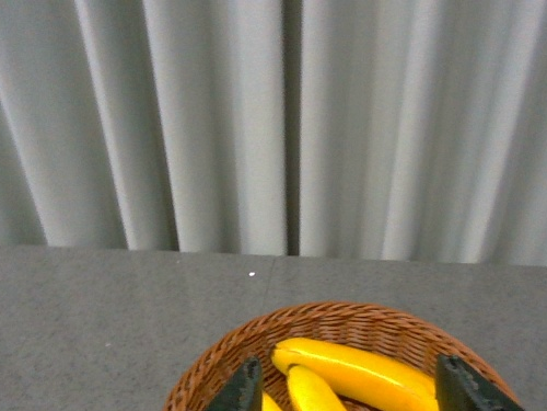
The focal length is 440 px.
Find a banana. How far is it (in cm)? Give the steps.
Position in the image: (371, 378)
Endpoints: (361, 401), (384, 356)
Apparent size = sqrt((384 - 361)**2 + (401 - 356)**2) = 51 px
True size ~ 4.2 cm
Depth = focal length * true size / apparent size = 440 * 4.2 / 51 = 36.2 cm
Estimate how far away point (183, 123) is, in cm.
53.7
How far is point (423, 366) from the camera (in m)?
0.387
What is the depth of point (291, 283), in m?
0.568
